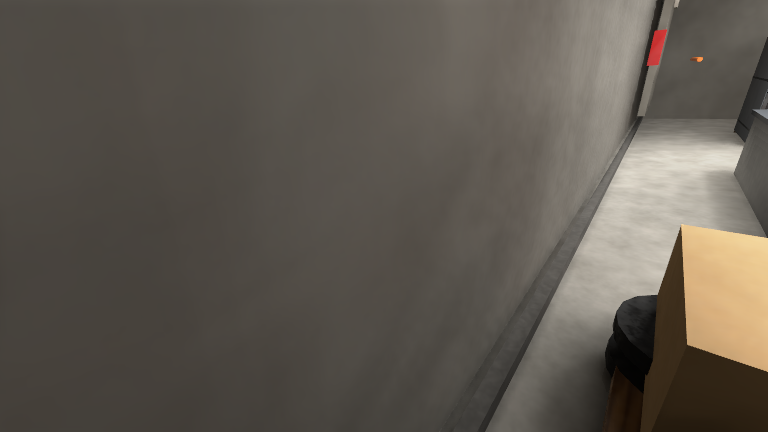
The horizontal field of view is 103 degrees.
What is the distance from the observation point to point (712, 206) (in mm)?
3236

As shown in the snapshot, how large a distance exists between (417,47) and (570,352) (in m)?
1.79

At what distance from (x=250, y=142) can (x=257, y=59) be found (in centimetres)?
12.0

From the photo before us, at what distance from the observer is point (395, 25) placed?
0.66 meters

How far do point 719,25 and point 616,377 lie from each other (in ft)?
33.26

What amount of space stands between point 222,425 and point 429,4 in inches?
37.70

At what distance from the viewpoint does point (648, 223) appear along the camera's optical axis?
3002mm

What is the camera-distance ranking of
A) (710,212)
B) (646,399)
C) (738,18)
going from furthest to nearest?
(738,18)
(710,212)
(646,399)

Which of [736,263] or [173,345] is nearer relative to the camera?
[173,345]

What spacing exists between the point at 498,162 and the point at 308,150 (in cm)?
94.8

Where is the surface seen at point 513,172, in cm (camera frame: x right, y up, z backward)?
(60.4, 20.3, -144.7)

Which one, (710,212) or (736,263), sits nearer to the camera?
(736,263)

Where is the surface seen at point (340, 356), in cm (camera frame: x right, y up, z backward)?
(-10.4, -33.5, -73.8)

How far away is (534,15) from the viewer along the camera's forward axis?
4.106 feet

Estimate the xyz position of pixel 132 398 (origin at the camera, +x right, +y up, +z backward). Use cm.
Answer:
(-33.8, -24.5, -41.6)

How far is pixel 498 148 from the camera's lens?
4.078ft

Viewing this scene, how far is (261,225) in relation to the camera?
0.51m

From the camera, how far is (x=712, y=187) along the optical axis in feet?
12.14

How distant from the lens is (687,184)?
3848 mm

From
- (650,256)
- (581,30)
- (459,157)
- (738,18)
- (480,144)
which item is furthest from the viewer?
(738,18)

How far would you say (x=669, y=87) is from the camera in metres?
7.99

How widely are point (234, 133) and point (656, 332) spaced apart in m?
1.80

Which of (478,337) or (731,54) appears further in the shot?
(731,54)
